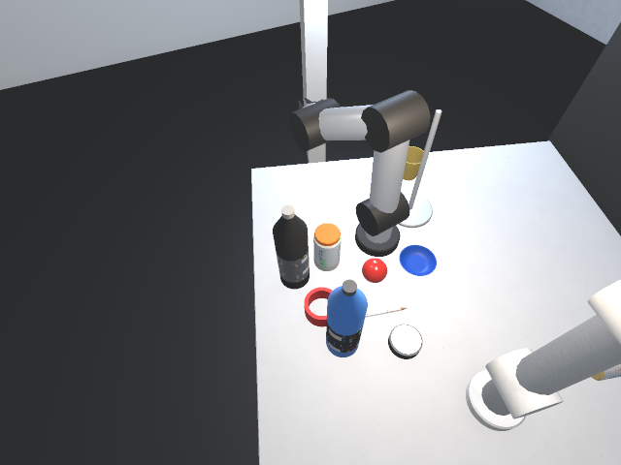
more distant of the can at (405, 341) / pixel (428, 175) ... pixel (428, 175)
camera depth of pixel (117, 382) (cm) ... 163.7
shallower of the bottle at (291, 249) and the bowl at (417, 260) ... bottle
